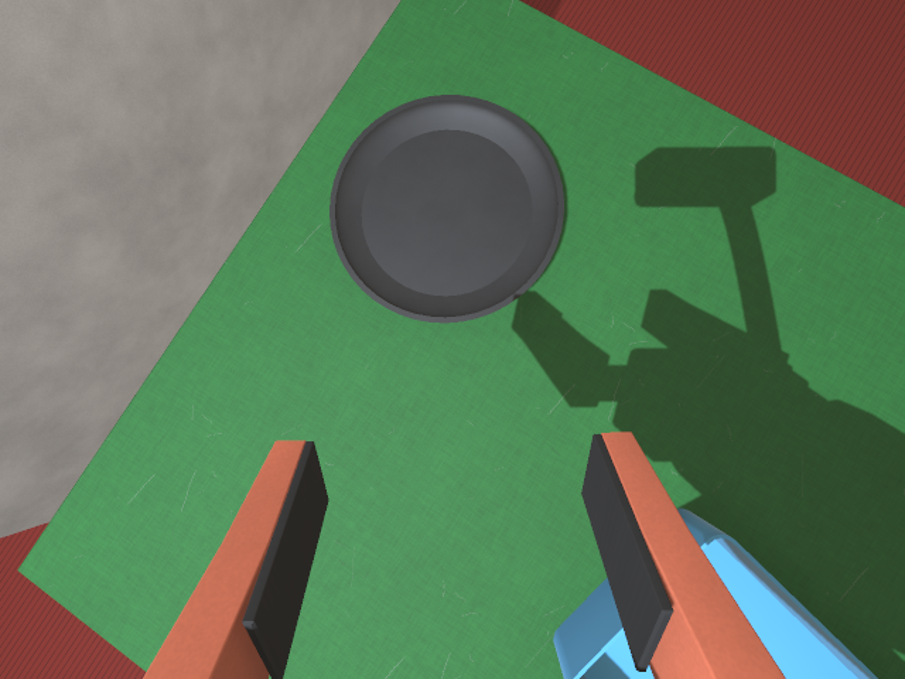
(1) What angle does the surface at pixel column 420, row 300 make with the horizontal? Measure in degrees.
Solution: 23°
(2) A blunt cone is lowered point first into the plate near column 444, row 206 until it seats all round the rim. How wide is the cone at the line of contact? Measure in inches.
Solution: 6.5 inches
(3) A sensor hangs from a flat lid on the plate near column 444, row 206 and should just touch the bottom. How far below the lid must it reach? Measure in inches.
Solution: 0.4 inches
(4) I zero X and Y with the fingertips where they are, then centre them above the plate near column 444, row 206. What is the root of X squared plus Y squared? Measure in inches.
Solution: 6.0 inches
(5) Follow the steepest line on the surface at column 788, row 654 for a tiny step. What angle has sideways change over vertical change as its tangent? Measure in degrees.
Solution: 90°
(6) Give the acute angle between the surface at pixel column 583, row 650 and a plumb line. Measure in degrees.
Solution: 0°
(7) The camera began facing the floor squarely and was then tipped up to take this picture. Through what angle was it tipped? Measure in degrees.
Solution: 6°
